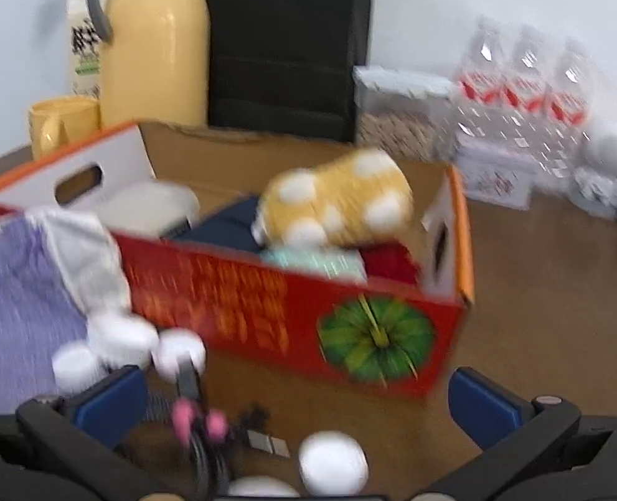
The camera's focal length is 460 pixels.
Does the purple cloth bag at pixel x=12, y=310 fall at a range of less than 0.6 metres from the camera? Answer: yes
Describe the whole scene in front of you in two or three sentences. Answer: An open red cardboard box with orange edges sits on a brown table, holding a yellow item with white spots and some other soft-looking things. In front of it are purple and white fabric, several round white objects and a dark tangled item with pink parts, with your two blue-padded gripper fingers at the bottom of the view. Behind the box are a yellow jug, a yellow mug, a clear container and some plastic bottles.
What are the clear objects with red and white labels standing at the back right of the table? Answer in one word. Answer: Bottles
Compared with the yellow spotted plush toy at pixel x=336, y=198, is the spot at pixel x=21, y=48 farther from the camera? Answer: yes
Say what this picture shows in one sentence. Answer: It shows a cluttered brown table with an open red box of assorted items, seen from above your gripper, with drink containers and other household things around it.
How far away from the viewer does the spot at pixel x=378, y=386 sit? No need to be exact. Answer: 0.24 metres
